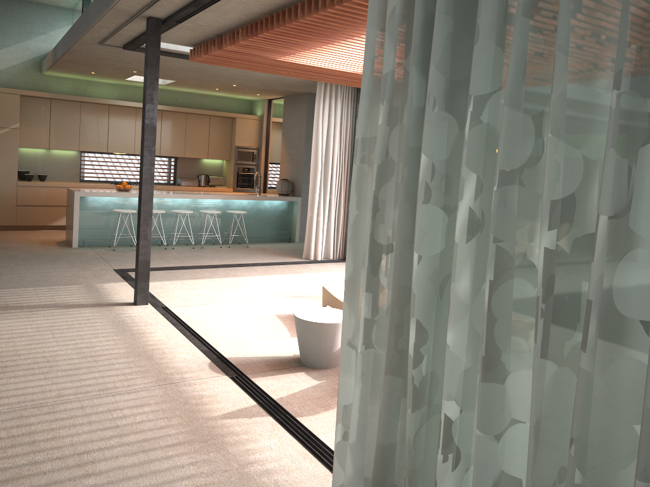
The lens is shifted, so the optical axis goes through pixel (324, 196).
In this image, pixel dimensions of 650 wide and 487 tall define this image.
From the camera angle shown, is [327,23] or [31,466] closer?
[31,466]

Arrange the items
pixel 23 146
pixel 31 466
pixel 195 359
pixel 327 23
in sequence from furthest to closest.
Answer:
pixel 23 146, pixel 327 23, pixel 195 359, pixel 31 466

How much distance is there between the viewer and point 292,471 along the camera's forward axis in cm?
288

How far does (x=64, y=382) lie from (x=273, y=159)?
962cm

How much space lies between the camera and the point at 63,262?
7.75 meters

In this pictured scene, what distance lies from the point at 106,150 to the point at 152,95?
6089 mm

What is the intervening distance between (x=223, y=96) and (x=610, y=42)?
1177cm

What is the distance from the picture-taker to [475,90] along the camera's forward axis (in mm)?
1718

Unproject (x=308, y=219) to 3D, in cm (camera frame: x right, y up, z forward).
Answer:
(-28, -38, 922)

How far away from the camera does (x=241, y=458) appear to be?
2.98 m

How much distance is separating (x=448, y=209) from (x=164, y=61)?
739 cm

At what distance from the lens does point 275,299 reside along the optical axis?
651 cm

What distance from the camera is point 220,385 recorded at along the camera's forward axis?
3915mm

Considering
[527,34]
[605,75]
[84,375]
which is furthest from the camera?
[84,375]

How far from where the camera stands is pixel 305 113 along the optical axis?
1100cm

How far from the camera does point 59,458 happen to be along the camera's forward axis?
2869 millimetres

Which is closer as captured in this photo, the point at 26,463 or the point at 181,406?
the point at 26,463

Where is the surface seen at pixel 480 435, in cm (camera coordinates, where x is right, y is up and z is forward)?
(46, -70, 165)

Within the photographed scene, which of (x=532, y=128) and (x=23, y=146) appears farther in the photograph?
(x=23, y=146)

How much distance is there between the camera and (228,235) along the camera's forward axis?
1047 centimetres

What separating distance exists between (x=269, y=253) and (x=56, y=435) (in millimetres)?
6473

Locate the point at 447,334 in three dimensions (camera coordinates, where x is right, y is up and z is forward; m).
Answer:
(0.39, -0.44, 1.78)

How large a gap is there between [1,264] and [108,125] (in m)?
4.48
